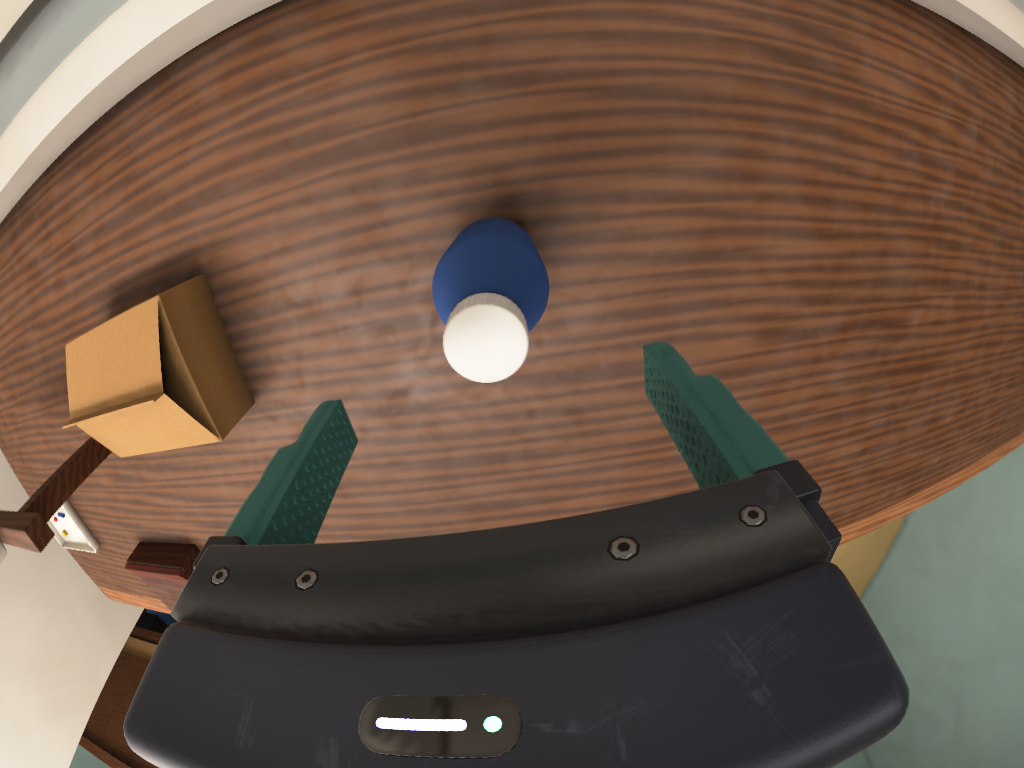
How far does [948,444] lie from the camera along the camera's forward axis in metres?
0.450

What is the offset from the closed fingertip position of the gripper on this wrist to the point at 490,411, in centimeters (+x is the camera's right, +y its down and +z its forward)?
(-1.2, 2.1, 23.7)

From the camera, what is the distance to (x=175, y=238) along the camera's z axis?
0.298 m

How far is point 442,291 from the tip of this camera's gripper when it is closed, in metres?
0.087

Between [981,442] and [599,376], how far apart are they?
2.770 ft

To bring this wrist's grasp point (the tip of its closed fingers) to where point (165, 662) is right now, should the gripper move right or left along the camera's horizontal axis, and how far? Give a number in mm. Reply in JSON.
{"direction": "left", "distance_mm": 49}

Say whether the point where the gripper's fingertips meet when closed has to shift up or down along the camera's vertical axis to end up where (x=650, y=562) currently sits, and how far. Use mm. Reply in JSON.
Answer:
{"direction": "down", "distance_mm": 20}

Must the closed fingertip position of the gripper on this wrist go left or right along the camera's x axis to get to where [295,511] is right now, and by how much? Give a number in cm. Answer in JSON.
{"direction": "left", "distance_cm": 5.3}

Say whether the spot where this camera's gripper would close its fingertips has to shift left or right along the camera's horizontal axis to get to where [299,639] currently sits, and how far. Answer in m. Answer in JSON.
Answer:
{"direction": "left", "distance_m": 0.024}

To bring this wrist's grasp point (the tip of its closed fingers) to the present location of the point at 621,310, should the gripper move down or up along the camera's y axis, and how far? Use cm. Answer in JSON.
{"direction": "up", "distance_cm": 6.6}

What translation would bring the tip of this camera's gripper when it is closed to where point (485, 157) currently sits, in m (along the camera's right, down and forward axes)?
(-0.013, -0.174, 0.136)

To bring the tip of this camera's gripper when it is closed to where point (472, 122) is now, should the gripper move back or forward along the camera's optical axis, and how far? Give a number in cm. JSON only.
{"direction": "forward", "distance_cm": 12.3}

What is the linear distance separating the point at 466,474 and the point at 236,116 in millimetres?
401

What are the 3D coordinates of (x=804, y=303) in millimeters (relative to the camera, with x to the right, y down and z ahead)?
(285, -78, 344)

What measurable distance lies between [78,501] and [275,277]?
26.30 inches

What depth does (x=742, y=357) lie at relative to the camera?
36.9 cm

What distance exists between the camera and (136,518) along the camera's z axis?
0.471 meters

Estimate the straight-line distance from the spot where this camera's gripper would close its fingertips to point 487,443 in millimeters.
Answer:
259

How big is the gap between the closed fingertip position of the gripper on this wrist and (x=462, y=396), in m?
0.232

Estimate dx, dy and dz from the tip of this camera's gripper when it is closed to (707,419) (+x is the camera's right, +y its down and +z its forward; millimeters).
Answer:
(56, 5, -53)
